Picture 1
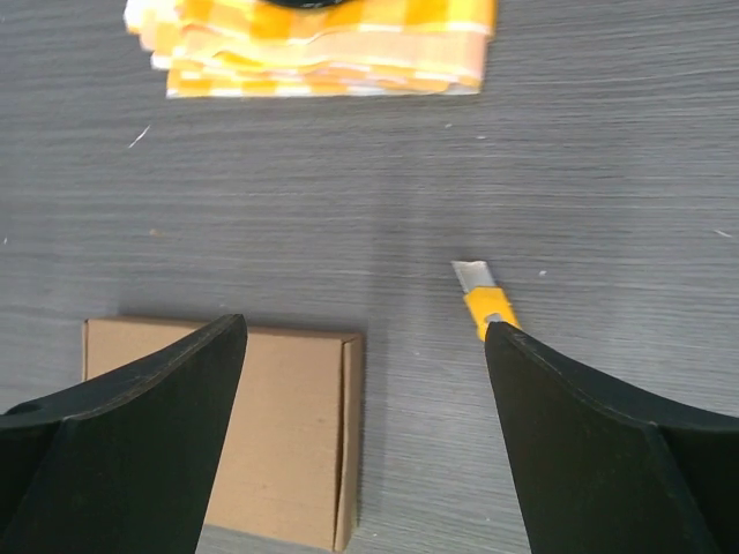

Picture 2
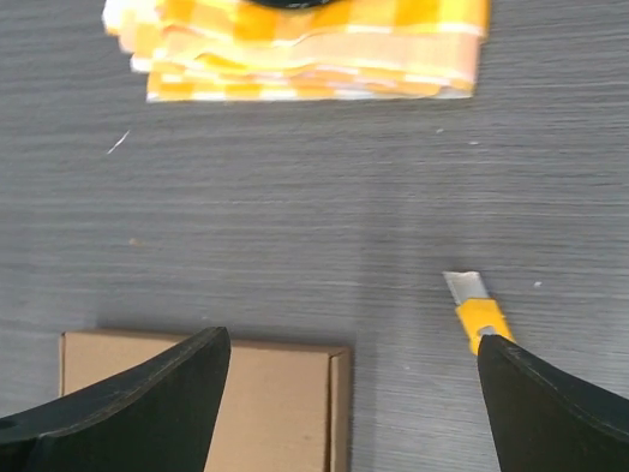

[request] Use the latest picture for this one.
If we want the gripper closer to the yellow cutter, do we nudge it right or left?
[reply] right
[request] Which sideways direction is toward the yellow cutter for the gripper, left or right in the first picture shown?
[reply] right
